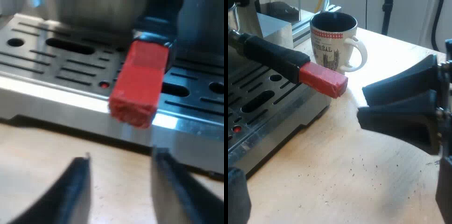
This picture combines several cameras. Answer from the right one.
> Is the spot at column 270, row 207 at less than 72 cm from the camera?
Yes
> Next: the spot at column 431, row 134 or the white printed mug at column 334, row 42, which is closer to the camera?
The spot at column 431, row 134
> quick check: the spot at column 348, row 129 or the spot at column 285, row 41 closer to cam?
The spot at column 348, row 129
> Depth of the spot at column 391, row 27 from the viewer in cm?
124 cm
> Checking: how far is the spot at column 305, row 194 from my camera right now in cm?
34 cm
